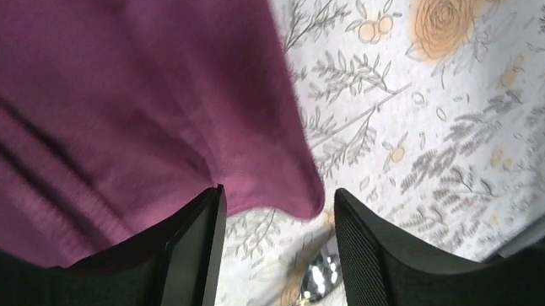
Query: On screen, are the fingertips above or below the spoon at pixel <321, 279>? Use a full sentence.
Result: The fingertips appear above the spoon at pixel <321, 279> in the 2D image.
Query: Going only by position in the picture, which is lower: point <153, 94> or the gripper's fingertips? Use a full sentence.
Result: The gripper's fingertips are lower in the picture.
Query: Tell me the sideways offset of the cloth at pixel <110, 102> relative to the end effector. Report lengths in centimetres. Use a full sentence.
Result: The horizontal offset in the image from the tool tip to the cloth at pixel <110, 102> is 5.8 cm left.
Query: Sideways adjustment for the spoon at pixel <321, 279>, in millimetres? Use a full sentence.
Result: The sideways correction needed to align the end effector with the spoon at pixel <321, 279> is 26 mm right.
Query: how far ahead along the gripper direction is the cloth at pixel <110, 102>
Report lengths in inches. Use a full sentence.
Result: The axial distance from the jaws to the cloth at pixel <110, 102> is 0.5 in.
